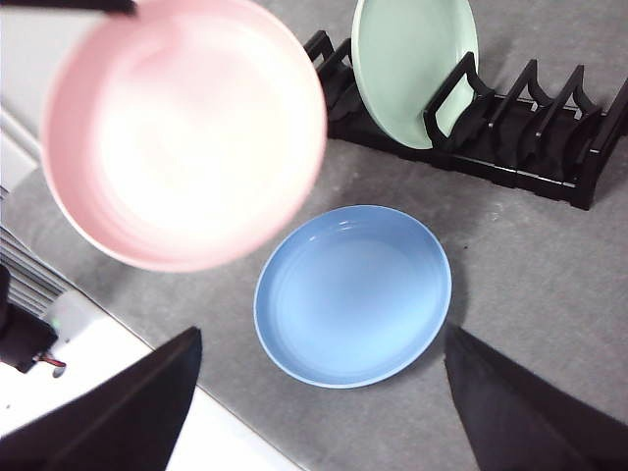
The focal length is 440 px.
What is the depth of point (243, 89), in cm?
33.2
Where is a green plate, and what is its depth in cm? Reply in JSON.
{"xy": [408, 43], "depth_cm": 48.7}
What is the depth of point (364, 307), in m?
0.433
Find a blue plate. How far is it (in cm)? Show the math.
Pixel: (354, 291)
Edges: (268, 353), (436, 241)
Size in pixels = √((436 - 268)² + (353 - 241)²) = 202 px
True size ≈ 19.4 cm
Depth = focal length · true size / size in pixels = 440 · 19.4 / 202 = 42.3 cm
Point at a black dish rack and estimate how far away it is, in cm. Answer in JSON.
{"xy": [537, 144], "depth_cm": 40.7}
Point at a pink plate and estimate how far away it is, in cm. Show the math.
Pixel: (183, 136)
Edges: (42, 135), (325, 135)
Size in pixels = 325 - 42 = 283 px
True size ≈ 19.6 cm
Depth = focal length · true size / size in pixels = 440 · 19.6 / 283 = 30.5 cm
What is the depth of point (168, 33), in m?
0.327
